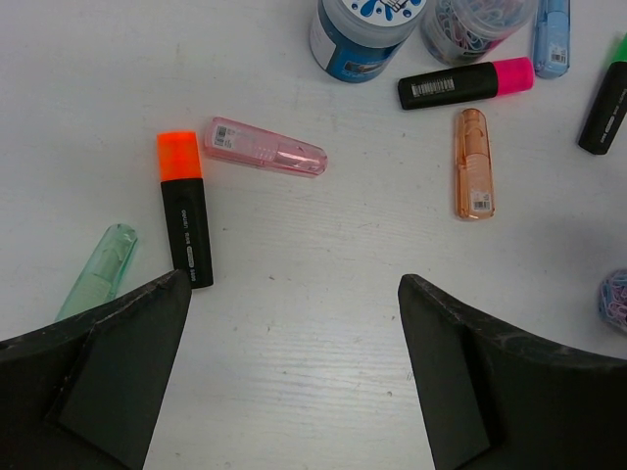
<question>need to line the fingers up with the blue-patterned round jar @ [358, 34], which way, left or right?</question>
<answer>Right.</answer>
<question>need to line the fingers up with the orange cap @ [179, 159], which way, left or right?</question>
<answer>Left.</answer>
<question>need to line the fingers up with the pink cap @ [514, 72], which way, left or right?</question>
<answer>Right.</answer>
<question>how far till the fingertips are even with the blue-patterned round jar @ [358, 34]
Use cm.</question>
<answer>About 15.6 cm along the axis.</answer>
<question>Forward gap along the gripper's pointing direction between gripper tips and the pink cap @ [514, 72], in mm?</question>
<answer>200 mm ahead.</answer>
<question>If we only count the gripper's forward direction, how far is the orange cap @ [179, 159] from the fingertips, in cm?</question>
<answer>11.7 cm in the pointing direction.</answer>
